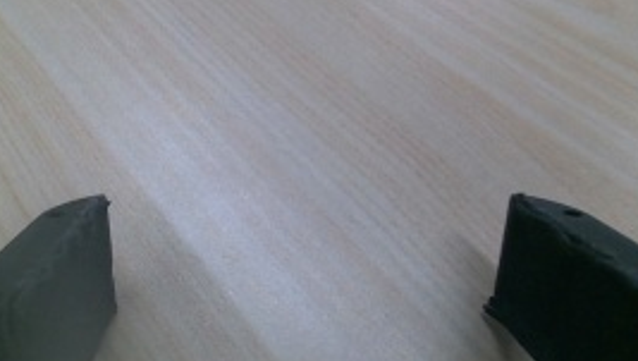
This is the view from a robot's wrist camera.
Operator: What's farther from the viewpoint: the spot at pixel x=493, y=17 or the spot at pixel x=82, y=345? Reply in plain English.
Robot: The spot at pixel x=493, y=17 is farther.
Operator: In terms of distance from the camera, does the spot at pixel x=376, y=120 exceed the spot at pixel x=295, y=259? Return a boolean.
Robot: True
Operator: How far does the spot at pixel x=586, y=1 lie from the point of view of this shot, in meters? A rough figure will do. Reply in plain English.
Robot: Roughly 0.16 metres.
